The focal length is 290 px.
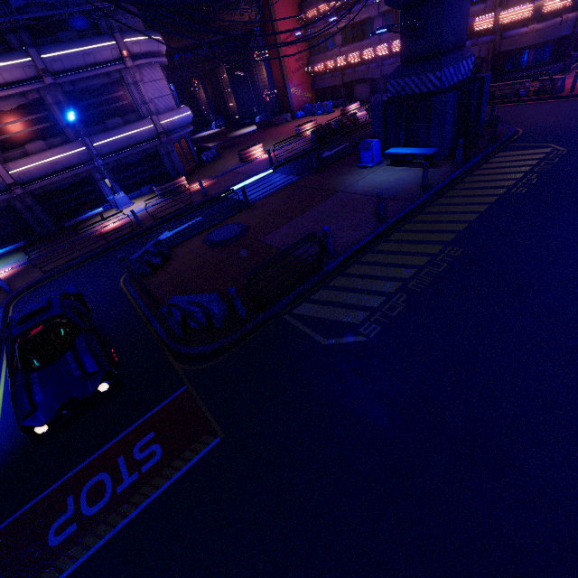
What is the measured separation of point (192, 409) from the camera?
644 centimetres

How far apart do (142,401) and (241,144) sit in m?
29.5

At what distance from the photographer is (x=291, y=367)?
6.70 meters

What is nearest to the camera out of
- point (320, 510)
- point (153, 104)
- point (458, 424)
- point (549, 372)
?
point (320, 510)

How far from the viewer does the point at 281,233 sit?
1183 centimetres

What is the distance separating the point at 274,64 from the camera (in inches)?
1312

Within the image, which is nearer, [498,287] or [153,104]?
[498,287]

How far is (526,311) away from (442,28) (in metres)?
12.5

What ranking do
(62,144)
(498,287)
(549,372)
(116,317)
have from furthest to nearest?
(62,144)
(116,317)
(498,287)
(549,372)

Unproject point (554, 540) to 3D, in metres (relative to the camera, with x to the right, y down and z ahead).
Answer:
(3.34, 3.17, 3.64)

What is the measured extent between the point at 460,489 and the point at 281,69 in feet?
131

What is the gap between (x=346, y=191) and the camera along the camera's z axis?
44.7 feet

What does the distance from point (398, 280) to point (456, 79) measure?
11.6 m

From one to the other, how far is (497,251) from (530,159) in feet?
24.0

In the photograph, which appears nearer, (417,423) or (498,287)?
(417,423)

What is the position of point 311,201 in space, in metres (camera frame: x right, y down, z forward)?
(1.05, -4.13, 13.71)

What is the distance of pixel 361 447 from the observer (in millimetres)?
5008

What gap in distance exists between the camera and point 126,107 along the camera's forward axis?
2061cm

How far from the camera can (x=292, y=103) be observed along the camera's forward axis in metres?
34.6

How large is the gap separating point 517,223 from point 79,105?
25197 mm

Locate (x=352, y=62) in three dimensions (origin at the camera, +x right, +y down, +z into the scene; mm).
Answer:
(6644, -23607, 30156)

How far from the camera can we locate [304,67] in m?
34.2

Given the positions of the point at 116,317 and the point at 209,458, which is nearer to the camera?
the point at 209,458
